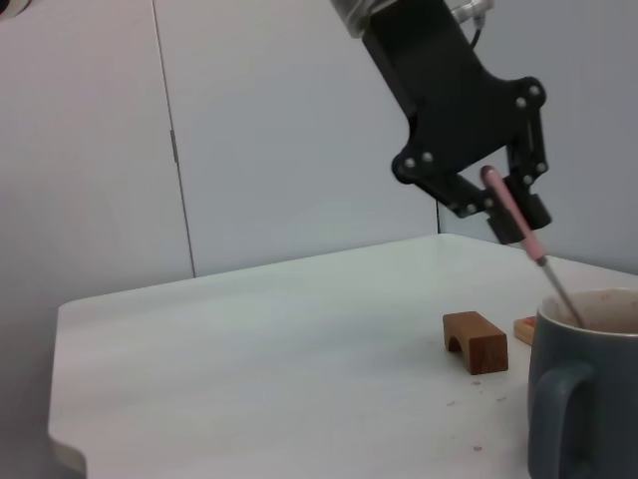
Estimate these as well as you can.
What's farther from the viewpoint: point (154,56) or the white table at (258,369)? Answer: My answer is point (154,56).
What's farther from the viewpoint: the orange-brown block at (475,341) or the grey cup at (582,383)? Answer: My answer is the orange-brown block.
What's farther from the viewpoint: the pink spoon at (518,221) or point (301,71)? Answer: My answer is point (301,71).
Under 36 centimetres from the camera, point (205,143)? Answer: No.
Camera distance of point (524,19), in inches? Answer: It's roughly 30.0 inches from the lens.
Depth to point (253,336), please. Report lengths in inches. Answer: About 23.1 inches.
